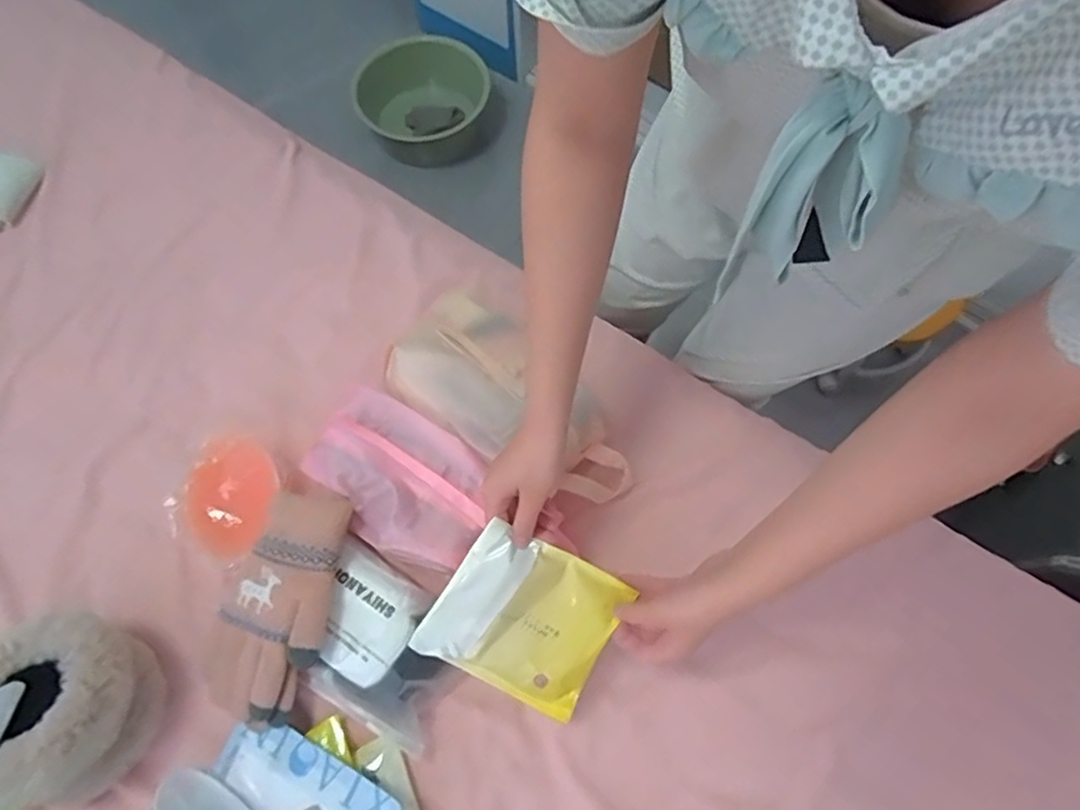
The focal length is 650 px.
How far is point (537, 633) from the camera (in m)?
0.54
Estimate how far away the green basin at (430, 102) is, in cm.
149.5
